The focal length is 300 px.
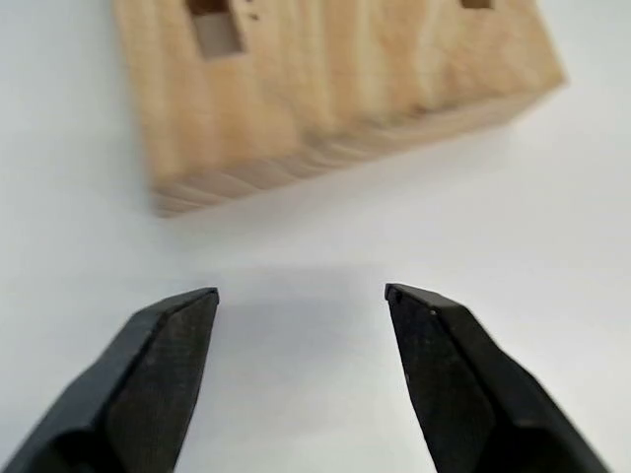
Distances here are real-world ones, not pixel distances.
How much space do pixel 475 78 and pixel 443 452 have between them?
0.124 m

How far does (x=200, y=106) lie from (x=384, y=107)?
0.202ft

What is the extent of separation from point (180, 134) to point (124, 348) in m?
0.065

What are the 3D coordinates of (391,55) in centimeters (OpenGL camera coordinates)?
(2.9, 7.3, -10.8)

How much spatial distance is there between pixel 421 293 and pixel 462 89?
0.081 m

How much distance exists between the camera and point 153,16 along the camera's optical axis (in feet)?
0.320

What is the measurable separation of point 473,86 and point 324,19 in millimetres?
60

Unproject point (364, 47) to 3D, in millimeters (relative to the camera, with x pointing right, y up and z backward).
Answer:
(18, 74, -107)

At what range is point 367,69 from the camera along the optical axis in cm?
10.6

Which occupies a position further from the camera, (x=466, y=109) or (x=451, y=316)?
(x=466, y=109)

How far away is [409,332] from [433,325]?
1.5 centimetres

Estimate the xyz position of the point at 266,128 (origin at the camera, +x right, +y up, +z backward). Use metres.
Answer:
(-0.015, 0.041, -0.097)

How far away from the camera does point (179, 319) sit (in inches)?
2.98

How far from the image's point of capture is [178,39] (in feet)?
0.320

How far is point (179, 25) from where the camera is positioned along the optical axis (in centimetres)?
9.8

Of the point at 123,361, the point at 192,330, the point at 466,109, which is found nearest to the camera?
the point at 123,361

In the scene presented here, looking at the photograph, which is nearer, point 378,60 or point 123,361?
point 123,361

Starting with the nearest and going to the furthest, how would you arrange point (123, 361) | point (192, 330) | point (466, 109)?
1. point (123, 361)
2. point (192, 330)
3. point (466, 109)

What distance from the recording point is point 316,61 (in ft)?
0.338

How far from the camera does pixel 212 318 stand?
0.097 m

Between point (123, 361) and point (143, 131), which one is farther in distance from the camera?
point (143, 131)

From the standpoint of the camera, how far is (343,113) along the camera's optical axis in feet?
0.335

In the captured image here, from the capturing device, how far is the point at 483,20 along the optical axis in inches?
4.60
